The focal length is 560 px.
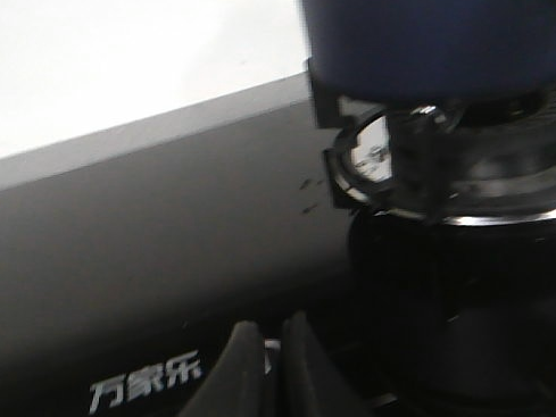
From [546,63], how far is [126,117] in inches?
16.08

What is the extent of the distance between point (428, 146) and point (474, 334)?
81 millimetres

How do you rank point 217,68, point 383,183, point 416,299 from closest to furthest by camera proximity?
1. point 416,299
2. point 383,183
3. point 217,68

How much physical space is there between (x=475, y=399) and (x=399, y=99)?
5.00 inches

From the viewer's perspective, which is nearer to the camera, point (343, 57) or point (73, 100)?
point (343, 57)

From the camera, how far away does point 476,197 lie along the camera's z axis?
27.8 cm

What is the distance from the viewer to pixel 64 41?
1.630 ft

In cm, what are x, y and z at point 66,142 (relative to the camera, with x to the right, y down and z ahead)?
(-20.3, -6.3, 53.7)

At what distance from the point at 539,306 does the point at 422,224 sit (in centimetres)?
6.8

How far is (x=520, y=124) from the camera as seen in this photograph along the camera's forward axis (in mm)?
273

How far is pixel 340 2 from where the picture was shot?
240mm

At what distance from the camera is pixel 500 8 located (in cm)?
21.3

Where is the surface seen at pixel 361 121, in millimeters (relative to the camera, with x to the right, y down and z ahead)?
(58, -62, 394)

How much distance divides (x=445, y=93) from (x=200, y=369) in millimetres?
156

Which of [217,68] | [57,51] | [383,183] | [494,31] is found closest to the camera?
[494,31]

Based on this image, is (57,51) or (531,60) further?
(57,51)

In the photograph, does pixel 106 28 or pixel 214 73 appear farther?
pixel 214 73

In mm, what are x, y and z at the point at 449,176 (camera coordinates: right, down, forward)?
(85, -16, 280)

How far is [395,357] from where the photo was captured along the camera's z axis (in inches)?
8.66

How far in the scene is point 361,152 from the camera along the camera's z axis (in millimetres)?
355

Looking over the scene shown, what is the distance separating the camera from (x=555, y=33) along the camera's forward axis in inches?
8.66

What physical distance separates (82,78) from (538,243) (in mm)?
417

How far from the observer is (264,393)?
93 mm
